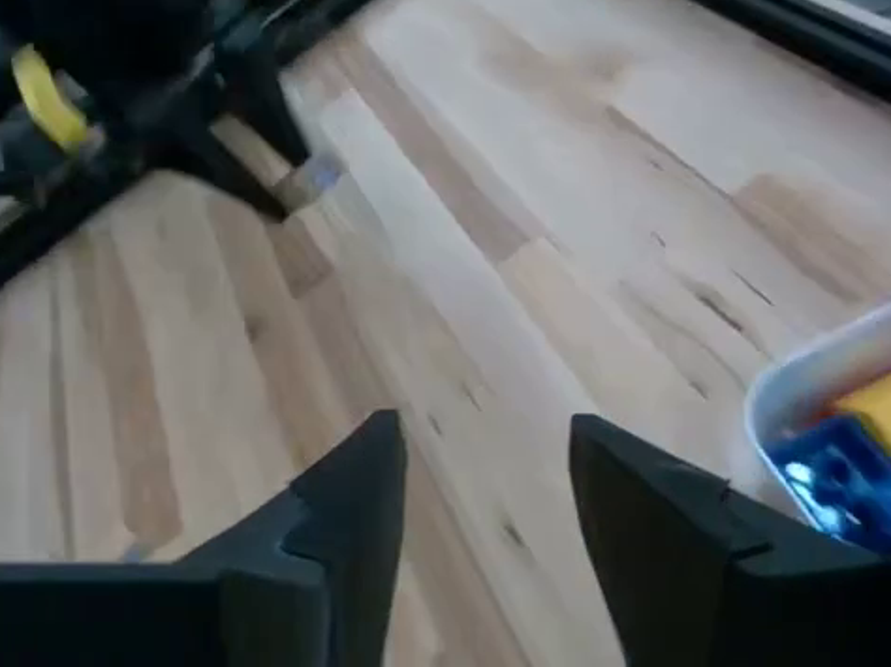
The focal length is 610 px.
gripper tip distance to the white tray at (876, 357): 19.7cm
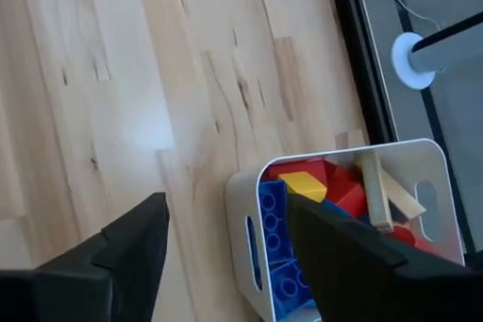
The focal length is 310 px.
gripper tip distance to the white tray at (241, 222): 14.5cm
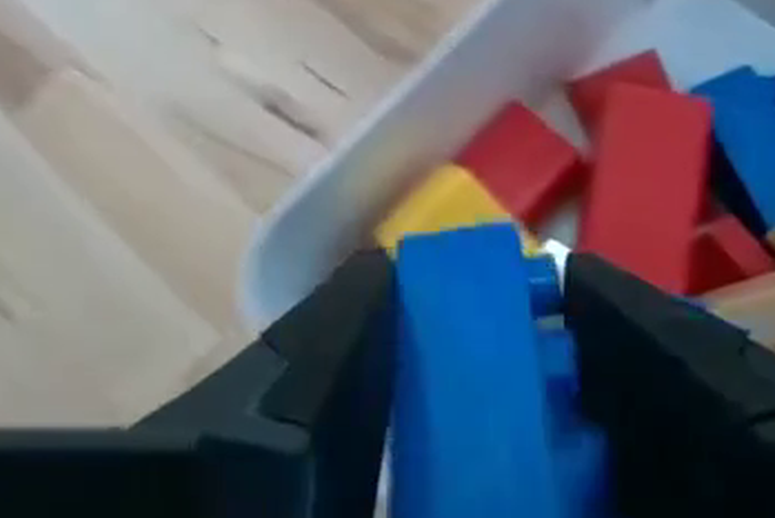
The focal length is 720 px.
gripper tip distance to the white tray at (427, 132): 10.6cm
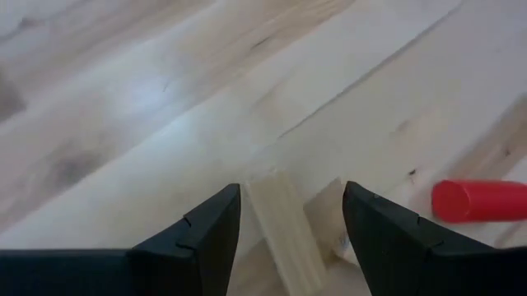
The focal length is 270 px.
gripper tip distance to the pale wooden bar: 5.7cm
